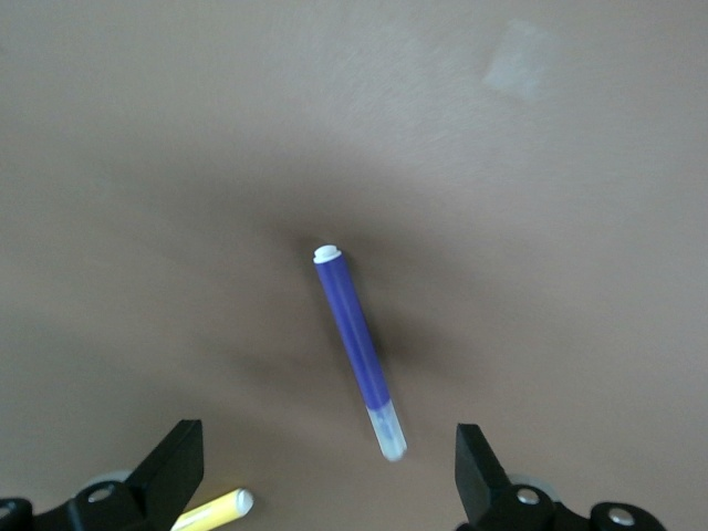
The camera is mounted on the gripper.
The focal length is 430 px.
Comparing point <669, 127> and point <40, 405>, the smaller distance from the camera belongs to point <669, 127>.
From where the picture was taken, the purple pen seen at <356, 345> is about 23.4 centimeters away.
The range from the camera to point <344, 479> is 27.3 centimeters.
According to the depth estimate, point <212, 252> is 23.3 centimeters from the camera.
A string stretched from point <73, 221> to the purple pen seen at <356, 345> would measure 16.9 centimeters.
